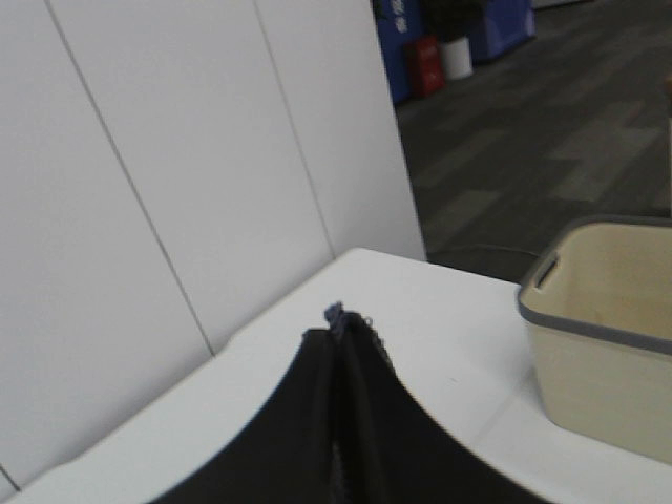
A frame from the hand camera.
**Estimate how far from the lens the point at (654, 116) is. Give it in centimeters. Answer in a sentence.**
Seen from the camera, the point at (654, 116) lies at a depth of 325.4 centimeters.

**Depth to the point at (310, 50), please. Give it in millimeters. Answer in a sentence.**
In this image, the depth of the point at (310, 50) is roughly 1160 millimeters.

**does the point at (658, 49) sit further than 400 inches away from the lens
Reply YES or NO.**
NO

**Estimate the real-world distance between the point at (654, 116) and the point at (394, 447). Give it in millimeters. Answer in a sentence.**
Measured in 3D, the distance from the point at (654, 116) to the point at (394, 447) is 3823 millimeters.

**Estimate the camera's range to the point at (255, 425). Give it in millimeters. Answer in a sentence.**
From the lens, the point at (255, 425) is about 78 millimeters away.

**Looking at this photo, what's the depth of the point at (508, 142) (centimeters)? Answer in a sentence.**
Measured from the camera, the point at (508, 142) is 360.1 centimeters away.

